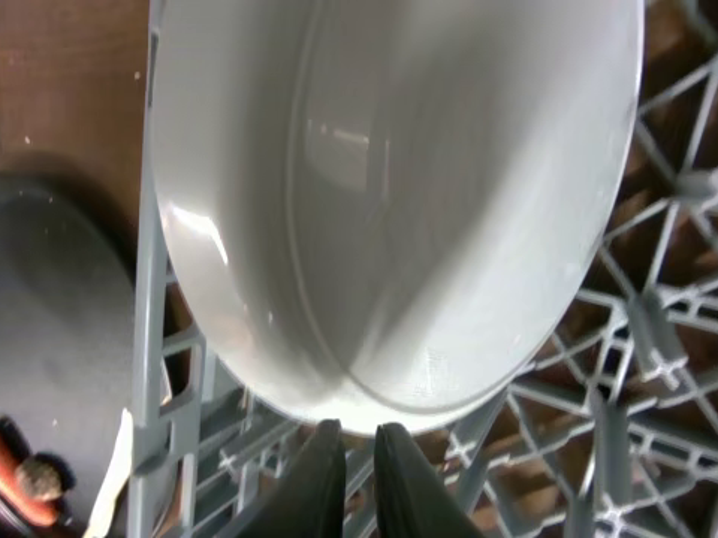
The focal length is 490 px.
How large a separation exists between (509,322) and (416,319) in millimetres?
51

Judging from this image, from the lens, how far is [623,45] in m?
0.154

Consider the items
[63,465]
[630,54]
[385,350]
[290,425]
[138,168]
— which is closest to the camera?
[385,350]

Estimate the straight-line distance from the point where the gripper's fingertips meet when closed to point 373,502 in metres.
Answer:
0.223

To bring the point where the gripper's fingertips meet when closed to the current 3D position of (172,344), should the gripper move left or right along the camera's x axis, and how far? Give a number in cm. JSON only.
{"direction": "left", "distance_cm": 9.8}

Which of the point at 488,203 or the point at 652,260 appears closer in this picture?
the point at 488,203

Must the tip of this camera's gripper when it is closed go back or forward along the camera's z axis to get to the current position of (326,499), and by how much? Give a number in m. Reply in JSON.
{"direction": "back", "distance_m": 0.026}

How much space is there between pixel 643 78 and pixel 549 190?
0.331 ft

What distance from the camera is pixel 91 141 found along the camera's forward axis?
15.15 inches

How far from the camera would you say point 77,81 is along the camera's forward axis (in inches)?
15.06

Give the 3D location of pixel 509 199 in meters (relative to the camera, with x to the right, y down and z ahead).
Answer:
(0.042, -0.019, 0.135)

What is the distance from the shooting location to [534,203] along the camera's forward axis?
0.147 metres

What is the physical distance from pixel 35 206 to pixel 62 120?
8.3 centimetres

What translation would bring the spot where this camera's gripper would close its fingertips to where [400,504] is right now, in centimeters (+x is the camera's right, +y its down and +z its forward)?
(0.6, -0.3, -2.9)

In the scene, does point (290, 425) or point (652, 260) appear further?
point (290, 425)

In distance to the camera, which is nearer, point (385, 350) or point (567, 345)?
point (385, 350)

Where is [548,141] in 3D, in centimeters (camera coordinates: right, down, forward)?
(5.5, -3.7, 14.1)

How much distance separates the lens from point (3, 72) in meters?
0.423

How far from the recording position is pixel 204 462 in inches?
12.06

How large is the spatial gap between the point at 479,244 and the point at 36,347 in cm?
47.9

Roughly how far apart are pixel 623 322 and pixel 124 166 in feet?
1.156

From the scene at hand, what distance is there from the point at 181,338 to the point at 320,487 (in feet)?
0.708

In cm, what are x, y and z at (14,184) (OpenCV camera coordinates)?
(-30.2, -7.4, 42.1)

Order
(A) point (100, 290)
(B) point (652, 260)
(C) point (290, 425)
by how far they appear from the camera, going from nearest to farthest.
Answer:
(B) point (652, 260) < (C) point (290, 425) < (A) point (100, 290)

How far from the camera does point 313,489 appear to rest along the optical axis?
6.5 cm

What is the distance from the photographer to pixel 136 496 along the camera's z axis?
26.2 centimetres

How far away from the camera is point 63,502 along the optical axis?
0.478m
